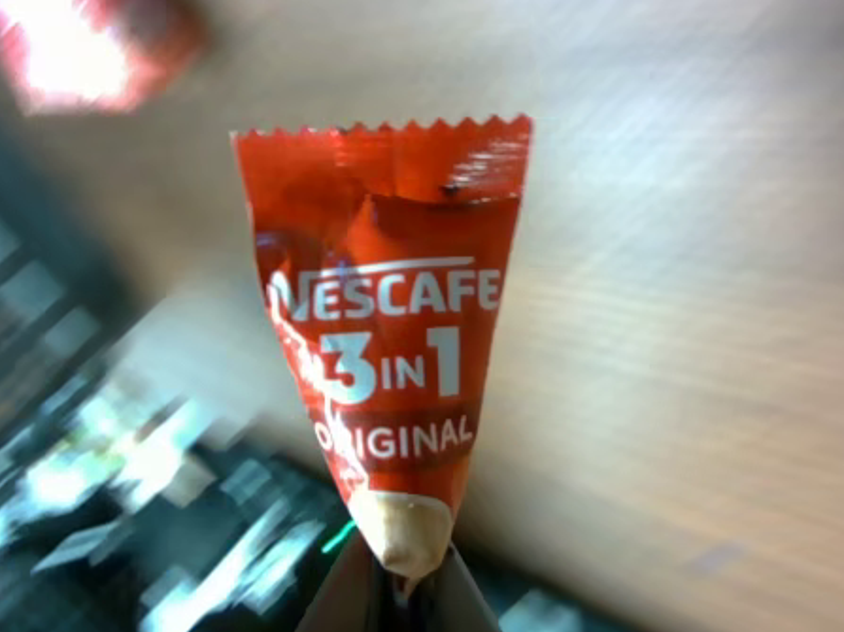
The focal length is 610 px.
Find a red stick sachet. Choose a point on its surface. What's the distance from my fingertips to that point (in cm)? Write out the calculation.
Where the fingertips would meet: at (401, 558), depth ≈ 9.5 cm
Red stick sachet: at (384, 204), depth ≈ 6.9 cm
Forward = object depth − fingertip depth = 6.9 − 9.5 = -2.6 cm
Right of the fingertips ≈ -0.2 cm
Down from the fingertips ≈ -4.9 cm
Straight-line distance = √(forward² + right² + down²) = √((-2.6)² + (-0.2)² + (-4.9)²) = 5.6 cm
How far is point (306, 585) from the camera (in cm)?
38.5
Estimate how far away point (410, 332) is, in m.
0.072
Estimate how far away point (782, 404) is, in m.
0.156
